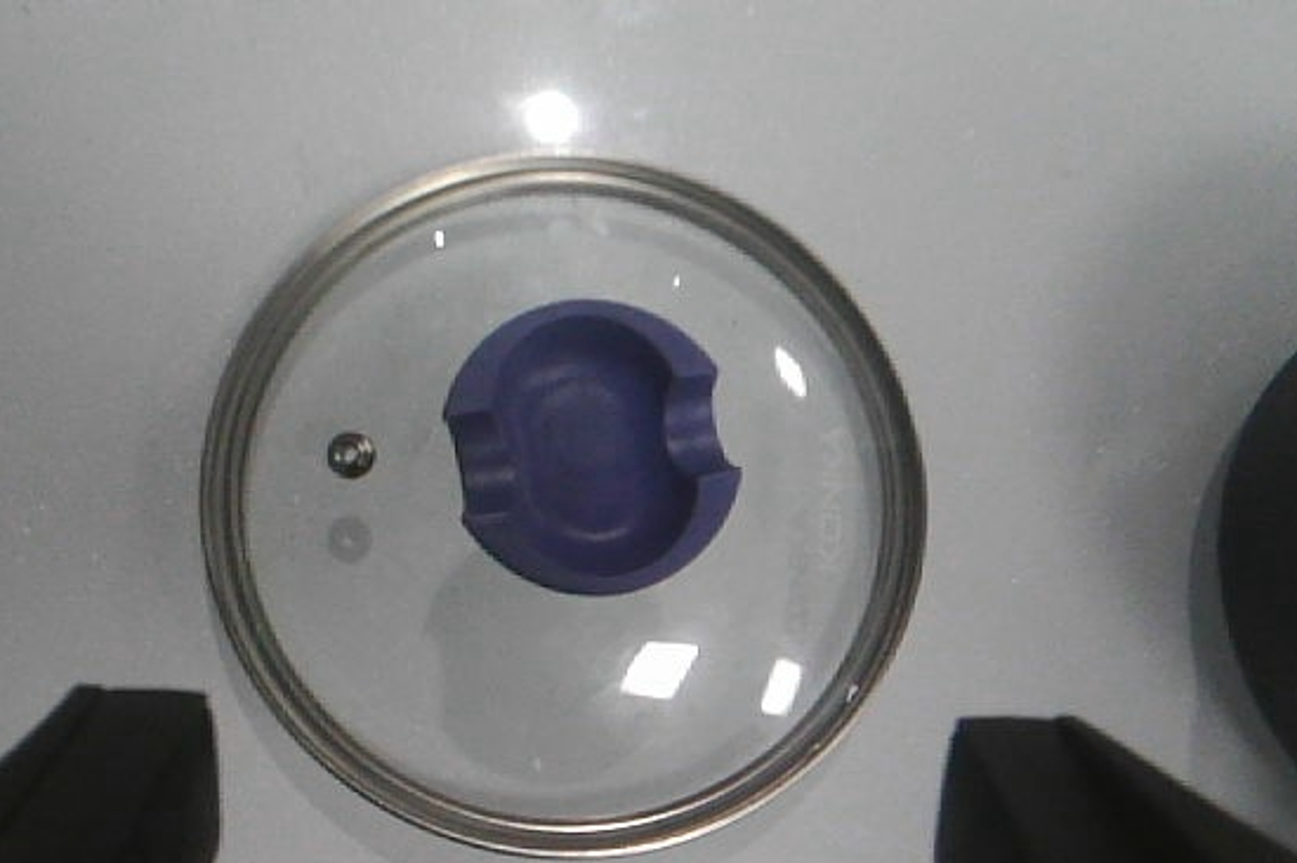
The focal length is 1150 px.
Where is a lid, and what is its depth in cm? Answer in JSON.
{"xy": [562, 465], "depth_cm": 23.4}
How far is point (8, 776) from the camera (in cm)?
8.9
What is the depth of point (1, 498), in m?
0.27
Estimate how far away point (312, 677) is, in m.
0.27
